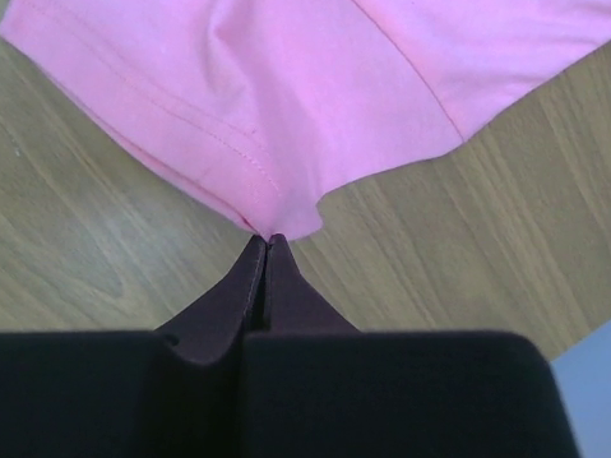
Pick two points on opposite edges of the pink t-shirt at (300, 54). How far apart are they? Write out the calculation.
True size ≈ 26.0 cm
Edges: (28, 54), (583, 54)
Apparent size = 583 - 28 = 555 px
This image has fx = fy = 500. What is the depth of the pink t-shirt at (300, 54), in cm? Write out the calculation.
Depth = focal length · true size / apparent size = 500 · 26.0 / 555 = 23.4 cm
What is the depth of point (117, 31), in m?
0.209
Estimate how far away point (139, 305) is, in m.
0.246
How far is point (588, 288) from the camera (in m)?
0.302
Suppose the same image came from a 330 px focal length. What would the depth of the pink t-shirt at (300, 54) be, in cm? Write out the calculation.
Depth = focal length · true size / apparent size = 330 · 26.0 / 555 = 15.5 cm
